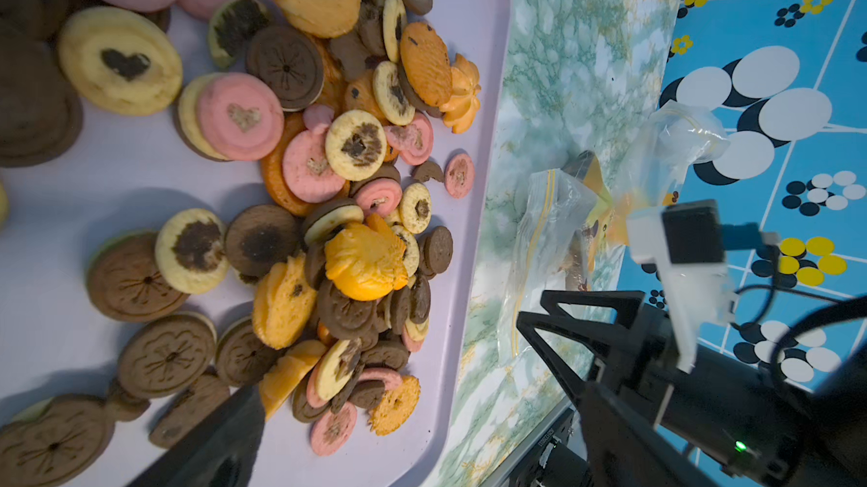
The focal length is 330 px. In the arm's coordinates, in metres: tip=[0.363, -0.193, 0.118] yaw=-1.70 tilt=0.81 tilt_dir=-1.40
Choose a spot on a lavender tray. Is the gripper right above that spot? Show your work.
Lavender tray: pixel (85, 194)
Spot straight below the gripper: (294, 304)
Offset right in the image: about -0.058 m
Offset up in the image: about 0.052 m
Image right, in the arm's axes = (cos(yaw), sin(yaw)) = (cos(-1.70), sin(-1.70)) = (-0.129, -0.992)
Image up, in the arm's axes = (-sin(yaw), cos(yaw)) = (0.992, -0.129)
Move = offset right * image right + offset up * image up = -0.058 * (-0.129, -0.992) + 0.052 * (0.992, -0.129) = (0.059, 0.051) m
Goal = tip + move = (0.363, -0.193) + (0.059, 0.051) = (0.422, -0.142) m
Length of the move = sqrt(0.059^2 + 0.051^2) = 0.078 m
Lined up (within 0.02 m)? 0.078 >= 0.02, so no
